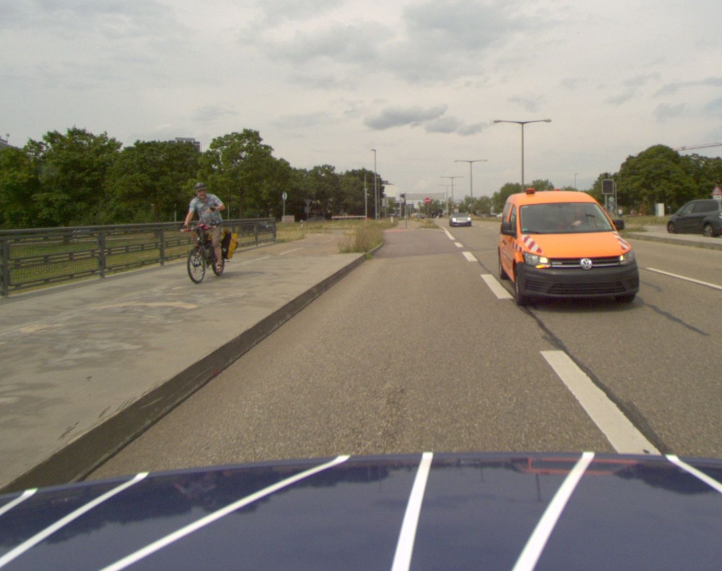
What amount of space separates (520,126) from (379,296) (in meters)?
40.3

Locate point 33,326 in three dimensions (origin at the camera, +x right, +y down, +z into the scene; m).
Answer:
(-4.24, 0.48, 7.17)

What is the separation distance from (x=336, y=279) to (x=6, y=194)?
54.7m

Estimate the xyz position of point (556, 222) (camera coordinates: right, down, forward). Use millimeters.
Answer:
(4230, -1320, 9619)

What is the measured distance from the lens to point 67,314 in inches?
309

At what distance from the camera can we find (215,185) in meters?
45.7

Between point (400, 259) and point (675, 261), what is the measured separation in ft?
28.0

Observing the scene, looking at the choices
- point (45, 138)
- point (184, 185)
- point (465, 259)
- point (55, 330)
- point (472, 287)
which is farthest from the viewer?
point (45, 138)

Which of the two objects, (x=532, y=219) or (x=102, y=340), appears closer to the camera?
(x=102, y=340)

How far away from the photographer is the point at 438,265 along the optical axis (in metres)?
14.2

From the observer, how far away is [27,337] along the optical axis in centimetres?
657

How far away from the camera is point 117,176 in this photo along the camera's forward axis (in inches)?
2146

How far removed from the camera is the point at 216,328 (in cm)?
667

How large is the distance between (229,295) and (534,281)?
5.31 metres

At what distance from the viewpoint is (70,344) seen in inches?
244

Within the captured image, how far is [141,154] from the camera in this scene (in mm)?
52617

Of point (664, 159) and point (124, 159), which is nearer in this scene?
point (124, 159)

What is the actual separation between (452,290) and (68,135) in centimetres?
5858

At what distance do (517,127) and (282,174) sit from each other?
24230 millimetres

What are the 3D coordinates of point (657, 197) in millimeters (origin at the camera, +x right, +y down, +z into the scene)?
(46092, -13265, 66741)

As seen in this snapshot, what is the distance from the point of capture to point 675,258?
13583 mm

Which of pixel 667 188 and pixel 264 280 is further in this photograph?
pixel 667 188

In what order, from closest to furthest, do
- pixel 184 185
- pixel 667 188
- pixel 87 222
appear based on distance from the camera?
pixel 184 185, pixel 667 188, pixel 87 222
